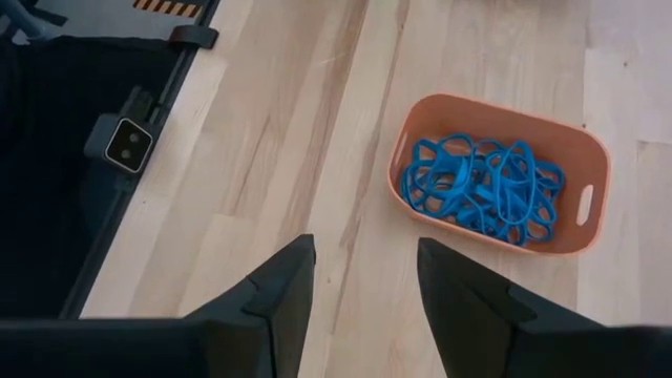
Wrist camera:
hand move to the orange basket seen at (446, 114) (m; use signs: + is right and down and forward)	0.08, -0.01, 0.21
